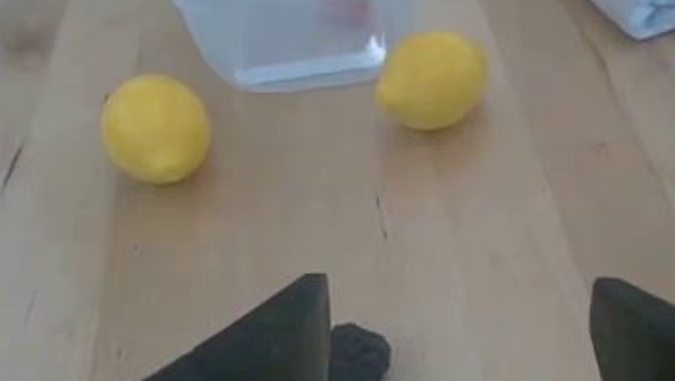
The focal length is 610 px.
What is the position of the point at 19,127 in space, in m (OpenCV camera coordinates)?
(-0.152, -0.030, 0.316)

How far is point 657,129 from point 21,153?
0.970 ft

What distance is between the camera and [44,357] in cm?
23.5

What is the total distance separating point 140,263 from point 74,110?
10.6cm

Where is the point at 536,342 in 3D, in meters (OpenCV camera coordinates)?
(0.072, 0.055, 0.215)

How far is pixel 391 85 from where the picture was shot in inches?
10.41

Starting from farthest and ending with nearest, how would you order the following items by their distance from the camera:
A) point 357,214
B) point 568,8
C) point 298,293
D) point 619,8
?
point 568,8
point 619,8
point 357,214
point 298,293

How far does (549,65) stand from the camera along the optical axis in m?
0.305

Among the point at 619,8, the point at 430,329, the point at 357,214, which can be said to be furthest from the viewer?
the point at 619,8

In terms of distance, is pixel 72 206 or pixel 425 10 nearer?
pixel 72 206

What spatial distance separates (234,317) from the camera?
23.6 centimetres

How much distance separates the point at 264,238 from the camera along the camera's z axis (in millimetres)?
258

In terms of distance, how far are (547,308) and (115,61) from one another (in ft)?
0.834

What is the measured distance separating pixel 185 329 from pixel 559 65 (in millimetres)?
215

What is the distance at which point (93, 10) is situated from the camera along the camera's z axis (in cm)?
37.3

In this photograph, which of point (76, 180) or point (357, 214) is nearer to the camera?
point (357, 214)

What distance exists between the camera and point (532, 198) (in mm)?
254

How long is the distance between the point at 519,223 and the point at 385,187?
0.194 feet

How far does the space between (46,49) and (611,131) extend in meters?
0.298

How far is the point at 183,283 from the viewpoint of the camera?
249mm

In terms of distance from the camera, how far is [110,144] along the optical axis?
0.266 metres

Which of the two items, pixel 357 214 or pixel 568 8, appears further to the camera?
pixel 568 8

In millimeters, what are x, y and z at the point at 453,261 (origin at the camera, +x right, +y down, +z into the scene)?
(46, 28, 240)
